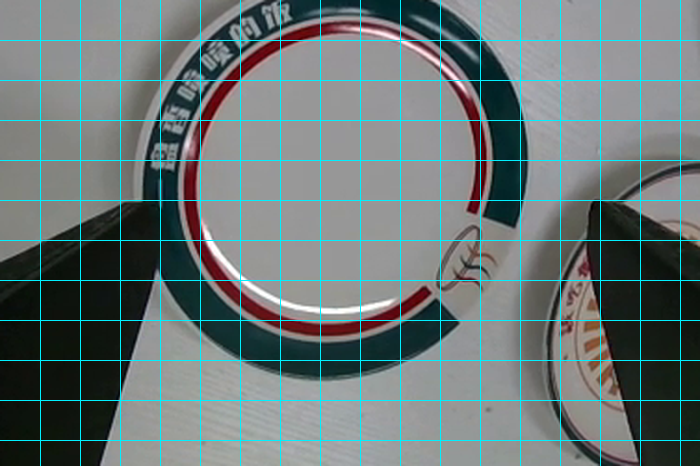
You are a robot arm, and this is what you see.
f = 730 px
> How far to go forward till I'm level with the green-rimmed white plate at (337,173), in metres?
0.113
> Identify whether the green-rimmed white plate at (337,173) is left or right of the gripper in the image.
left
